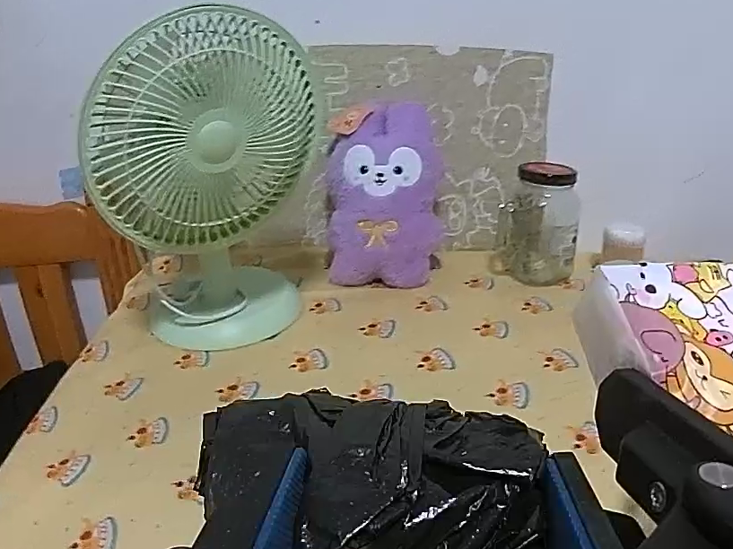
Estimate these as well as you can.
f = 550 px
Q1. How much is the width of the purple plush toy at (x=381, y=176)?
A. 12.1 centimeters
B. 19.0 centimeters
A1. A.

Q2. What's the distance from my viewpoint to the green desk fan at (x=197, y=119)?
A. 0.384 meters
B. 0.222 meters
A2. A.

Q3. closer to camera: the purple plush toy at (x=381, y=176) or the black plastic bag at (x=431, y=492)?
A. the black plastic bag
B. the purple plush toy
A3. A.

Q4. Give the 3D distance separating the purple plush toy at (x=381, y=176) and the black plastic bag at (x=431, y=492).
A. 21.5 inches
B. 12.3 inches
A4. A.

